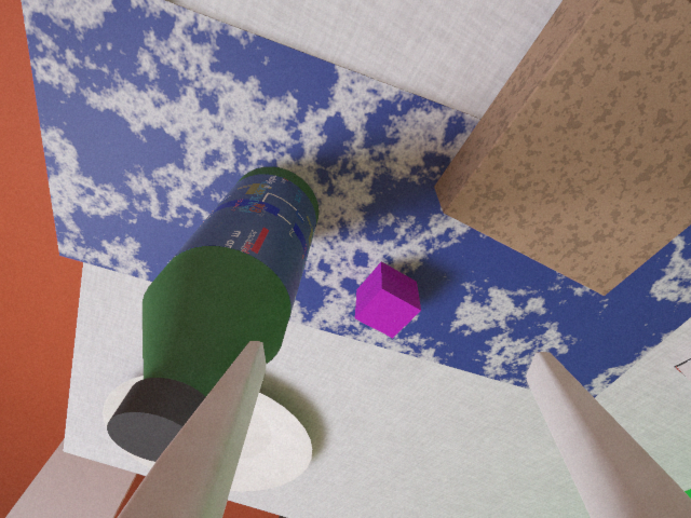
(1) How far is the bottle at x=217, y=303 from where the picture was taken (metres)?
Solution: 0.141 m
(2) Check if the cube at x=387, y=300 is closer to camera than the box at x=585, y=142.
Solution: no
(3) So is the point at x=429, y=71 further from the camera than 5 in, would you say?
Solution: yes
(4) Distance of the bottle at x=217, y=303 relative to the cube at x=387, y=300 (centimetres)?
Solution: 14.4 cm
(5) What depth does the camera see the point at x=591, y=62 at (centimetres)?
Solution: 16.5 cm
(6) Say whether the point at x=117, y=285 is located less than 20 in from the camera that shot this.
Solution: yes
